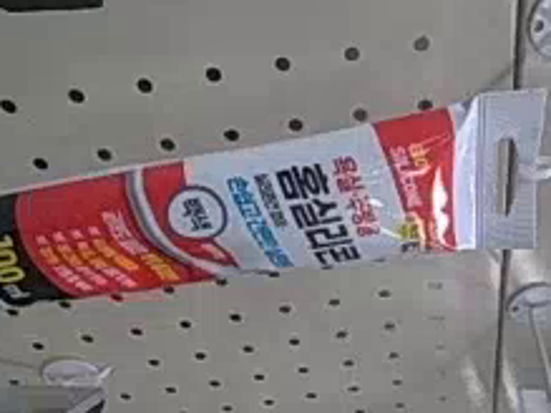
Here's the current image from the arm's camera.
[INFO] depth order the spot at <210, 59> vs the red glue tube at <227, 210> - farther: the spot at <210, 59>
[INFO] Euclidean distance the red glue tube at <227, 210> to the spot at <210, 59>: 10.3 centimeters
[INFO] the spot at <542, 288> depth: 30.0 centimeters
